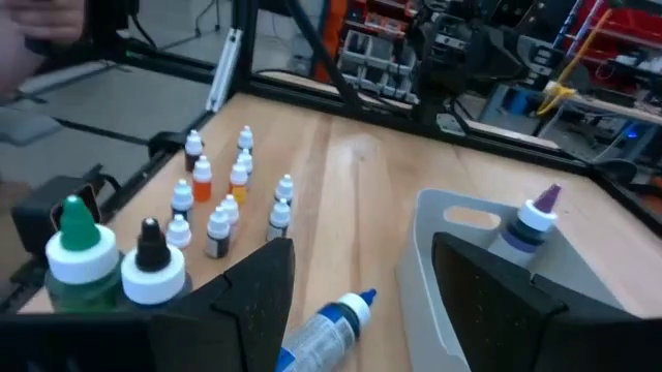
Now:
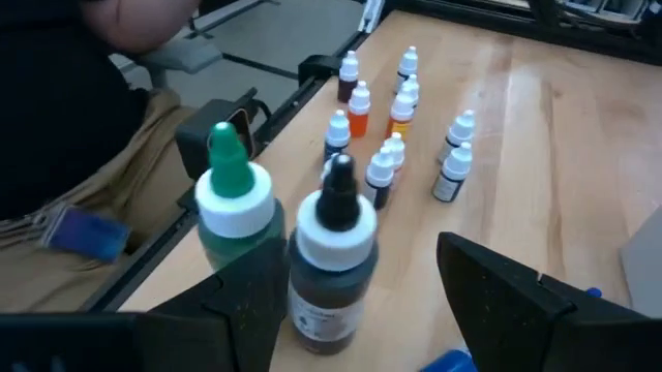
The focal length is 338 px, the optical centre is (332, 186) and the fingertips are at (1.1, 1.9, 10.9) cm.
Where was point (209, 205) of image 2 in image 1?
[60, 258]
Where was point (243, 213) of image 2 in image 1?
[92, 260]
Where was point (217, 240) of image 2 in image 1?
[67, 287]
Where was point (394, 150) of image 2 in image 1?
[228, 208]
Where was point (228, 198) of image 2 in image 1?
[77, 251]
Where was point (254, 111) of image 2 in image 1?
[101, 184]
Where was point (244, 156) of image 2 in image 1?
[92, 220]
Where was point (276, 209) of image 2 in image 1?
[120, 257]
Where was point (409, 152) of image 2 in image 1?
[246, 210]
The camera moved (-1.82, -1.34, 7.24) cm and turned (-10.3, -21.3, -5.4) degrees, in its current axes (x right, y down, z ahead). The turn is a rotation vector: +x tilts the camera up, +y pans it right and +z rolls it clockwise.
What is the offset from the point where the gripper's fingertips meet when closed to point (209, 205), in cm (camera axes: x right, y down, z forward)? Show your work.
In image 1: (60, 258)
Lens distortion: small
With the camera's turn undone = (60, 258) rotated by (10.3, 21.3, 5.4) degrees = (226, 173)
Shift in y = 173 - 205 = -32 px
Pixels from centre = 173 - 186 = -13 px
Depth = (focal length × move down - pixels from centre × move ahead) / shift = (338 × (-1.34) - (-13) × 7.24) / (-32) = (-452.92 - (-94.12)) / (-32) = -358.8 / (-32) = 11.2 cm
Right of the camera = (x - centre x) × depth / focal length = (209 - 332) × 11.2 / 338 = -4.1 cm
Down from the camera = (y - centre y) × depth / focal length = (205 - 186) × 11.2 / 338 = 0.6 cm
From the fingertips = (right, down, depth) - fingertips = (-4.1, 0.6, 11.2) - (1.1, 1.9, 10.9) = (-5.2, -1.3, 0.3) cm
Is that point where the fingertips would close? no
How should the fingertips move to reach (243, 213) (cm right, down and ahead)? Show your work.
In image 1: (92, 260)
Lens distortion: small
With the camera's turn undone = (92, 260) rotated by (10.3, 21.3, 5.4) degrees = (247, 177)
Shift in y = 177 - 213 = -36 px
Pixels from centre = 177 - 186 = -9 px
Depth = (focal length × move down - pixels from centre × move ahead) / shift = (338 × (-1.34) - (-9) × 7.24) / (-36) = (-452.92 - (-65.16)) / (-36) = -387.76 / (-36) = 10.8 cm
Right of the camera = (x - centre x) × depth / focal length = (243 - 332) × 10.8 / 338 = -2.8 cm
Down from the camera = (y - centre y) × depth / focal length = (213 - 186) × 10.8 / 338 = 0.9 cm
From the fingertips = (right, down, depth) - fingertips = (-2.8, 0.9, 10.8) - (1.1, 1.9, 10.9) = (-3.9, -1.0, -0.1) cm
Is that point where the fingertips would close? maybe
